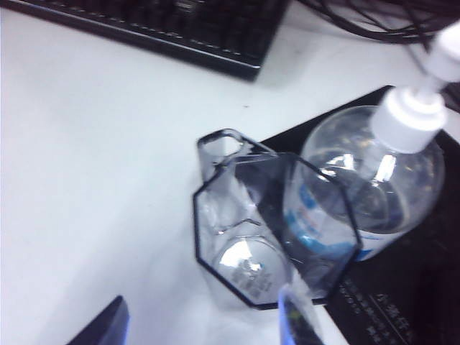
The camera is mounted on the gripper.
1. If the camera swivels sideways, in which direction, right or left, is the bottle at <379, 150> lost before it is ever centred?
left
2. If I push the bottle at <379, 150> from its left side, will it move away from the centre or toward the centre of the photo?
away from the centre
